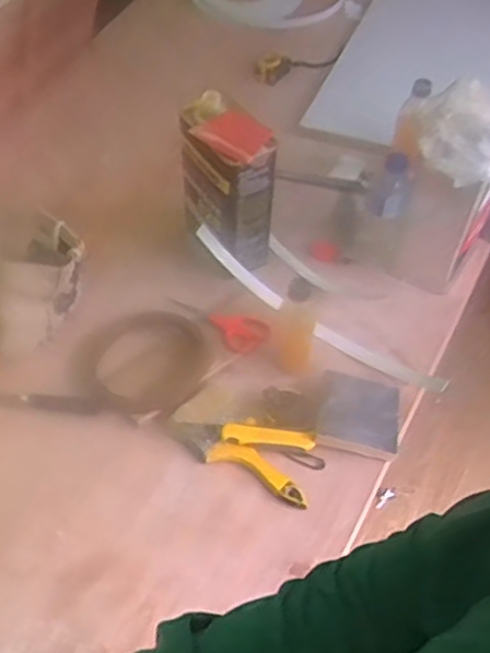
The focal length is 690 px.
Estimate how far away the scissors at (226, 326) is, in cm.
107.1
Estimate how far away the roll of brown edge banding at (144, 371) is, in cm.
106.2
